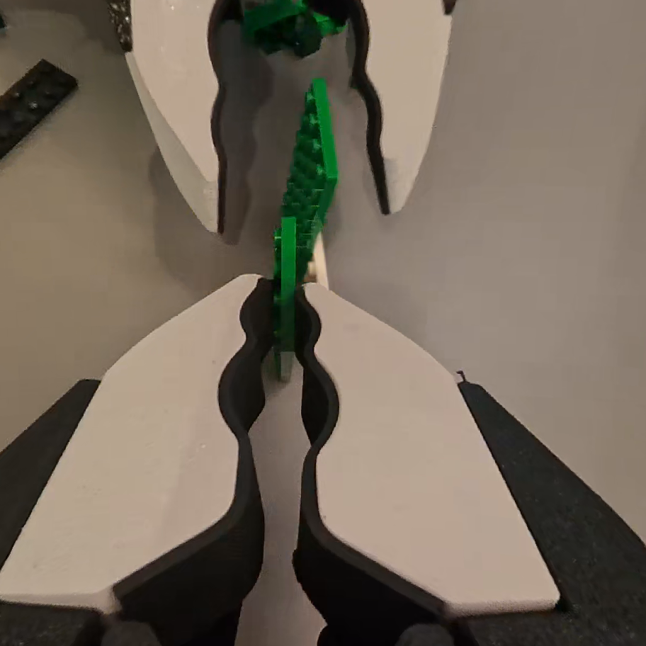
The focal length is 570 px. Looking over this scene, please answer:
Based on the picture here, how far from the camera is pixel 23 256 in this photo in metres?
0.188

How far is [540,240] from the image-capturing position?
0.233 metres

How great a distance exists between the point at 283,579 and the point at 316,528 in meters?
0.111

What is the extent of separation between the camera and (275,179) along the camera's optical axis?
0.219m

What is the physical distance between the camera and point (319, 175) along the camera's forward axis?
0.491 ft

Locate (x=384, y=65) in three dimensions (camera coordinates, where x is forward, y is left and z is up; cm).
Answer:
(16.1, -1.6, 7.1)

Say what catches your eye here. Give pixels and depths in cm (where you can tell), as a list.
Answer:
- long green plate [287,312]
- black plate [15,114]: 20.1 cm

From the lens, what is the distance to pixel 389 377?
97mm

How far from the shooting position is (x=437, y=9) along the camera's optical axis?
158 mm

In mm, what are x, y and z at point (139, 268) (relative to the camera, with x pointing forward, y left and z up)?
(195, 65, 19)

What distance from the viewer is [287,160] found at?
0.732 feet

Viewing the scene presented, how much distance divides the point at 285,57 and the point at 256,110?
0.032 meters

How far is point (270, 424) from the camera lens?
0.607 ft
